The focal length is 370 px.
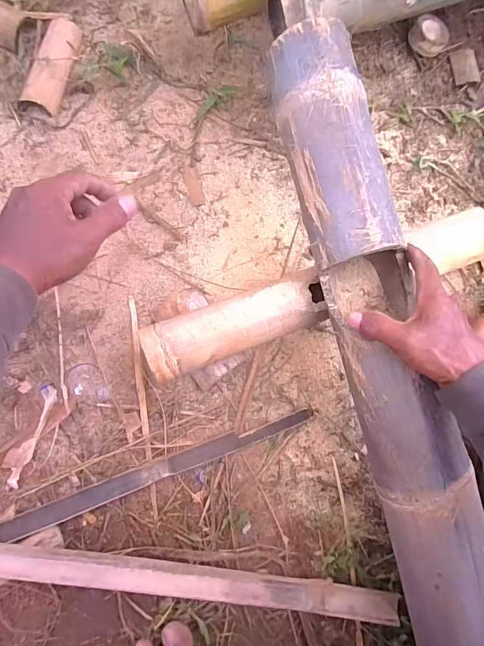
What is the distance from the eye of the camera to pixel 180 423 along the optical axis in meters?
0.516

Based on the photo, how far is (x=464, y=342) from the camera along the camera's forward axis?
0.313 meters

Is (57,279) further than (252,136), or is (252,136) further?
(252,136)

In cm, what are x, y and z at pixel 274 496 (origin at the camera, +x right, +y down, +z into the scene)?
(4.4, 23.3, 49.7)

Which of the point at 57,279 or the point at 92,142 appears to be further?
the point at 92,142

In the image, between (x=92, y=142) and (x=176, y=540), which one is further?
(x=92, y=142)

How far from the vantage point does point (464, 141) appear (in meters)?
0.619

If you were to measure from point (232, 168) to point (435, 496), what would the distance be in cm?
53.4

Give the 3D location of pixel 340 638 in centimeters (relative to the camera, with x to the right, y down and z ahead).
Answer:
(12.6, 40.1, 46.9)

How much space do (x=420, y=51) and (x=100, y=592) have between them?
974mm

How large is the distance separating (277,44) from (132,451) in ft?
1.711

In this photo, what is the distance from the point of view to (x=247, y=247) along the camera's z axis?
1.879ft

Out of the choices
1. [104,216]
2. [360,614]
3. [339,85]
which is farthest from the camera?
[360,614]

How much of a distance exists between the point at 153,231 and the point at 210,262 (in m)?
0.104

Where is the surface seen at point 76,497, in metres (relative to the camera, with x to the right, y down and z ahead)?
(-0.223, 0.234, 0.497)

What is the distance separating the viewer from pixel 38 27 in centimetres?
66.5

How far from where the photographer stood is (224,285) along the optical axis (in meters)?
0.557

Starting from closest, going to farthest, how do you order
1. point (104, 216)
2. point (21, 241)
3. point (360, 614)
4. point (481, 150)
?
1. point (21, 241)
2. point (104, 216)
3. point (360, 614)
4. point (481, 150)

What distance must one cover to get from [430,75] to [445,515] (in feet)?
2.286

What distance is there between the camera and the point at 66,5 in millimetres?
685

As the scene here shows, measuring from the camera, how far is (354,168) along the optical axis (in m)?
0.369

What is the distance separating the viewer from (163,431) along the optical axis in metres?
0.511

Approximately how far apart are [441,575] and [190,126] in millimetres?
695
